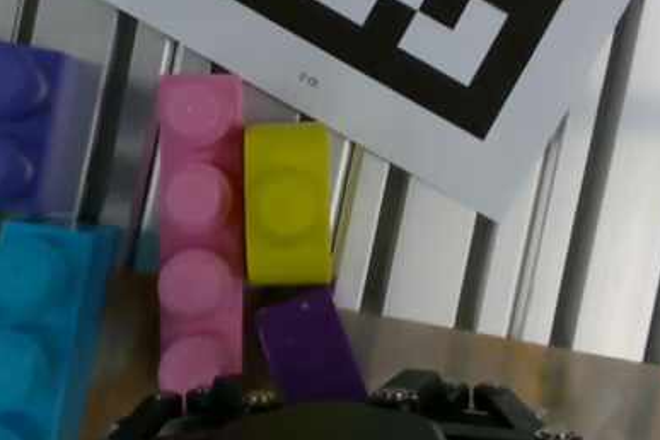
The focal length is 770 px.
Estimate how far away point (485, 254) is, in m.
0.320
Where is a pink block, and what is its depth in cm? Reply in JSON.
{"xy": [198, 225], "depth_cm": 27.6}
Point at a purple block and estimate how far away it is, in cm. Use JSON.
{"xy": [311, 348], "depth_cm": 28.4}
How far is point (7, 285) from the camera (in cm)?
25.6
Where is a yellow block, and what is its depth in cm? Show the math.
Location: (287, 205)
Endpoints: (285, 125), (290, 284)
Size in the image = sqrt((290 - 285)**2 + (284 - 125)**2) = 159 px
Physical size ~ 5.9 cm
Distance from the camera = focal length * physical size / size in the image = 770 * 5.9 / 159 = 28.6 cm
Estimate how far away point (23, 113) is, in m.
0.281
